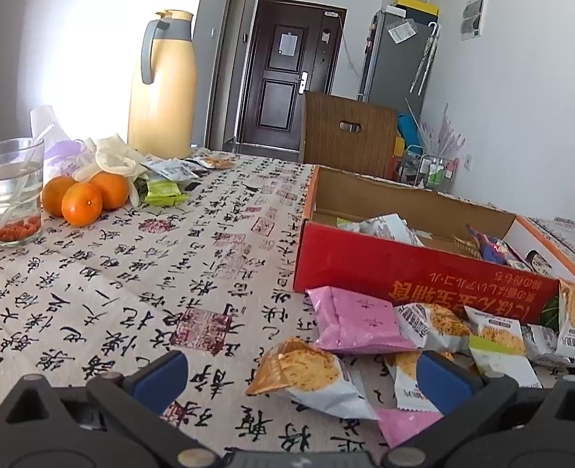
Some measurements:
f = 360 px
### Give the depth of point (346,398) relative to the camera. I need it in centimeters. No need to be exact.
~18 centimeters

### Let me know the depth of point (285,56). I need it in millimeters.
~4515 millimeters

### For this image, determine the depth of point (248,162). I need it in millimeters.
~758 millimeters

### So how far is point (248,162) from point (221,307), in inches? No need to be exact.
~20 inches

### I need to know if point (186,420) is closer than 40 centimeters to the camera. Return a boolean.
true

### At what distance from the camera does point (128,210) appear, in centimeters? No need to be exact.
~44 centimeters

